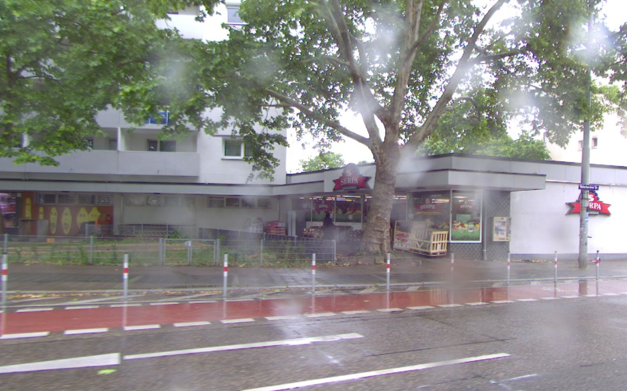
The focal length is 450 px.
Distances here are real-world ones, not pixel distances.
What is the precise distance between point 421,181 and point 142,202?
18995 mm

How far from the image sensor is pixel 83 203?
28818mm

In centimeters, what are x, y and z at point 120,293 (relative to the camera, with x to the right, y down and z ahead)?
(-410, 202, 979)

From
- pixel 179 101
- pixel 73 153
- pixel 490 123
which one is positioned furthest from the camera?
pixel 73 153

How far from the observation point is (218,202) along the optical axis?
2949cm

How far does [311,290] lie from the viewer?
10507 millimetres

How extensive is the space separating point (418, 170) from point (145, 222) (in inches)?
717

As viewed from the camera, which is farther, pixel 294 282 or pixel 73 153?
pixel 73 153

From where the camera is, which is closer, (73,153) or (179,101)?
(179,101)

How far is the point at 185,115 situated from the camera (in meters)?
10.5

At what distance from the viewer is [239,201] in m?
29.3

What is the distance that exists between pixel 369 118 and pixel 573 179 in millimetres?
11873

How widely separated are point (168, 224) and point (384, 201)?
1716 cm

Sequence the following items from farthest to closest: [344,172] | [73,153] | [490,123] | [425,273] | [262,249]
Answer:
[73,153]
[344,172]
[490,123]
[262,249]
[425,273]

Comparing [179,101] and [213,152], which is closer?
[179,101]

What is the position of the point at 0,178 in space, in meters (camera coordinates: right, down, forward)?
(-17.91, -0.91, 27.05)

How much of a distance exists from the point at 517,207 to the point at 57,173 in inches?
1044

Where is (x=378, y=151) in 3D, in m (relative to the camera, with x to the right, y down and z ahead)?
(2.27, -1.48, 15.83)

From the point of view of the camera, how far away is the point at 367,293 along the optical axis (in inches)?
630

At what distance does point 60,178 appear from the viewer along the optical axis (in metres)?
27.1

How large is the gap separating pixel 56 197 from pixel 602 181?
31041 mm

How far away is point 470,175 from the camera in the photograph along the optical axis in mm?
16823

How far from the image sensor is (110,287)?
974 centimetres
